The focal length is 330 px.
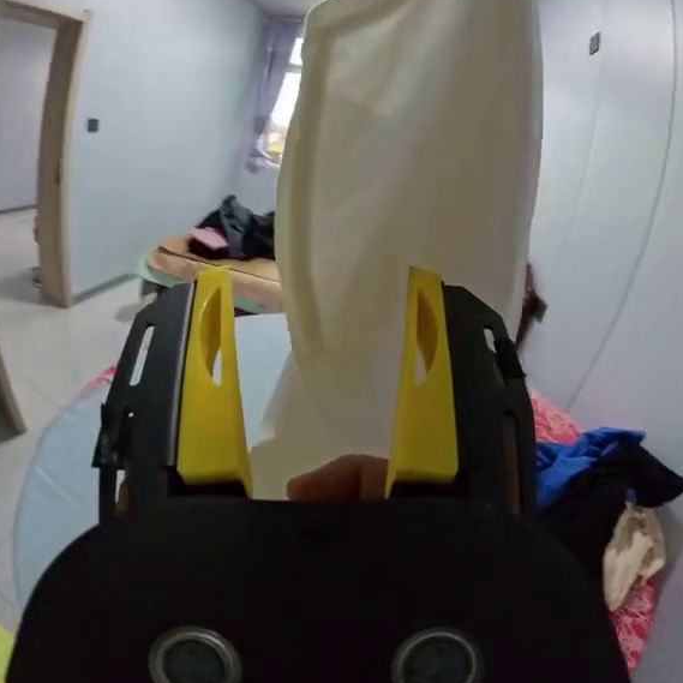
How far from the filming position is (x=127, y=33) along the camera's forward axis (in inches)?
93.36

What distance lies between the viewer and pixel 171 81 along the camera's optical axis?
3.44 metres

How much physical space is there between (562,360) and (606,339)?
0.45 meters

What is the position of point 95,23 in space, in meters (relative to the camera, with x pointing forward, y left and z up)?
(1.921, 2.764, 3.444)

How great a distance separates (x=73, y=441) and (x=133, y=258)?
4.33 m

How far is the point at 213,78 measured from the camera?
4156 mm

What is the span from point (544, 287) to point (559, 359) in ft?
2.33

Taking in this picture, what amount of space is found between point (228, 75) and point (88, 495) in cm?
640.9

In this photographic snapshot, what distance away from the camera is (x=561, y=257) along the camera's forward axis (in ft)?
7.47

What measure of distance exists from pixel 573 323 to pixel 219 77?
20.049 ft

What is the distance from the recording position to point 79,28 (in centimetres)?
177.1

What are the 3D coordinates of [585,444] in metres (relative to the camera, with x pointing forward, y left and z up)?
(1.032, -0.891, -0.410)

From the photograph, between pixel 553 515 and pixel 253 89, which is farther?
pixel 253 89

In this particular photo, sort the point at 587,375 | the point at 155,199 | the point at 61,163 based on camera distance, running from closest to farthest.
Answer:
the point at 587,375
the point at 61,163
the point at 155,199

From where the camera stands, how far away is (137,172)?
3744 millimetres

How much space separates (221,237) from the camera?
12.174 ft

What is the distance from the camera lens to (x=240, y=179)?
630.4 cm

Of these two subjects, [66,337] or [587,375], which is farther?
[66,337]

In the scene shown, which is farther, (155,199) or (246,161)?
(246,161)

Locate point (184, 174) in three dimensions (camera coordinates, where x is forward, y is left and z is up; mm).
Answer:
(4678, 2621, 2715)

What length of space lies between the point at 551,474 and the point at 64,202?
4793 mm

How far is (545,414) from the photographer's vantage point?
146.5 cm

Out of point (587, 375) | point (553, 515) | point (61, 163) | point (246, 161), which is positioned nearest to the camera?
point (553, 515)
